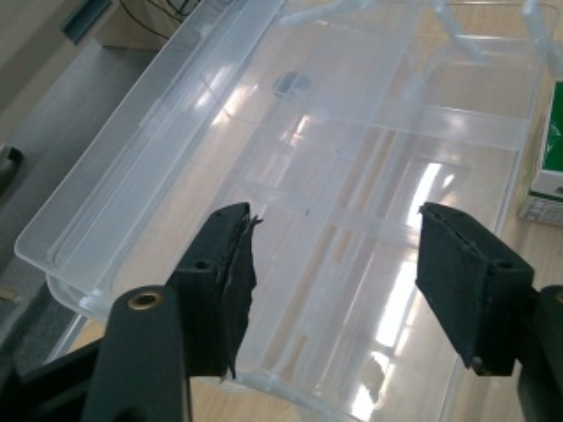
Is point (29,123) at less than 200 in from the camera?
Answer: yes
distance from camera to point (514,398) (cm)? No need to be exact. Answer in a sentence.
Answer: From where the picture was taken, point (514,398) is about 27 cm away.
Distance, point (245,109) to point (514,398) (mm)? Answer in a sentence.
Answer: The distance from point (245,109) to point (514,398) is 408 mm.
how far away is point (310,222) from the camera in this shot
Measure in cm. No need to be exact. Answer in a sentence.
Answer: In camera coordinates, point (310,222) has a depth of 39 cm.
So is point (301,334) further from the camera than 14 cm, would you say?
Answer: yes
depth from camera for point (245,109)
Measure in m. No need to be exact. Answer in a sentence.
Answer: The z-distance from the camera to point (245,109) is 0.49 m.
